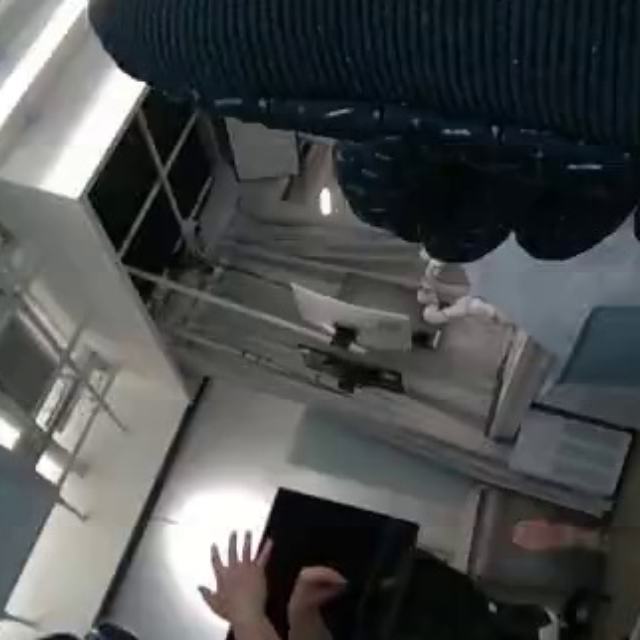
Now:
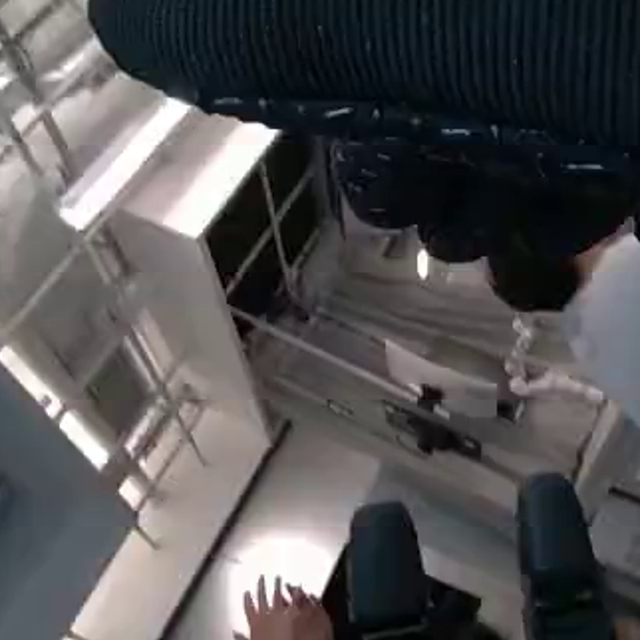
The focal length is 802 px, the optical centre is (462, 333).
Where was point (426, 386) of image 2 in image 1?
[339, 325]
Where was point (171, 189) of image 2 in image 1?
[44, 151]
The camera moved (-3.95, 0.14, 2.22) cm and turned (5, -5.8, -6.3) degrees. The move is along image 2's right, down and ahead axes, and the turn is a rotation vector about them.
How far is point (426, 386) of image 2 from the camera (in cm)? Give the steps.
In image 1: (339, 325)
Lens distortion: small
Corrected for the turn = (339, 325) rotated by (-5, 5.8, 6.3) degrees = (419, 386)
Parallax in x = 419 - 426 = -7 px, too small to triangulate
Estimated depth ≈ 393.6 cm
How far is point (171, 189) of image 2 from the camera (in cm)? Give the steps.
In image 1: (44, 151)
Lens distortion: small
Corrected for the turn = (44, 151) rotated by (-5, 5.8, 6.3) degrees = (165, 192)
Parallax in x = 165 - 171 = -6 px, too small to triangulate
Estimated depth ≈ 319.2 cm
